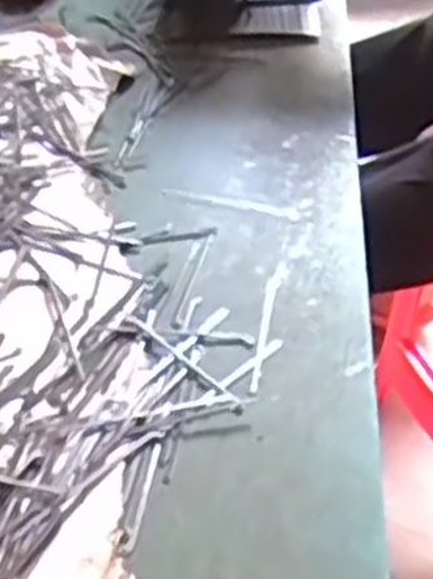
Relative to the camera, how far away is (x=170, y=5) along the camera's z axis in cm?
102.6

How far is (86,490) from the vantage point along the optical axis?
569 mm

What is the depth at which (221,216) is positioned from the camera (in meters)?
0.771

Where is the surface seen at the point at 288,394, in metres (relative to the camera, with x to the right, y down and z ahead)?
(0.046, 0.067, 0.633)

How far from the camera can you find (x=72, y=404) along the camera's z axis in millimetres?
625

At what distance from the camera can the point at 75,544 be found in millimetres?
533

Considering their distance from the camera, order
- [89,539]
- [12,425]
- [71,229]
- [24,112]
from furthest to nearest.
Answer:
1. [24,112]
2. [71,229]
3. [12,425]
4. [89,539]

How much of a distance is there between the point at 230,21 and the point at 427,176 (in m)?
0.249

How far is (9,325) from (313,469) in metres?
0.234

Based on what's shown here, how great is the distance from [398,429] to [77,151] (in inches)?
28.60

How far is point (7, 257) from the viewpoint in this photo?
730mm

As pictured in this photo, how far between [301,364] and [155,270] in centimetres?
13.8

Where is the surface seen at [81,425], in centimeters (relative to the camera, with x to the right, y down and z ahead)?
(-8.2, 8.2, 60.4)

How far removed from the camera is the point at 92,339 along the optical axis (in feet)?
2.180

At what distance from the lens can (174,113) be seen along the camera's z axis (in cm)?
88.6

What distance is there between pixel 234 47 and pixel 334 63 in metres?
0.100

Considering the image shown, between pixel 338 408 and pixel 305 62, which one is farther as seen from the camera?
pixel 305 62

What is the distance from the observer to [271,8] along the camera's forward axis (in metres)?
0.981

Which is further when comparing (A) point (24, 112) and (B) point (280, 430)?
(A) point (24, 112)

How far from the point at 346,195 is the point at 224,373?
0.219 metres

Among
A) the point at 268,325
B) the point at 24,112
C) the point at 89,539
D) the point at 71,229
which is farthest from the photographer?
the point at 24,112

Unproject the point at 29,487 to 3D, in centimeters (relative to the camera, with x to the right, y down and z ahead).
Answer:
(-10.6, 11.2, 56.5)

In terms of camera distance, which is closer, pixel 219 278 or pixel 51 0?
pixel 219 278
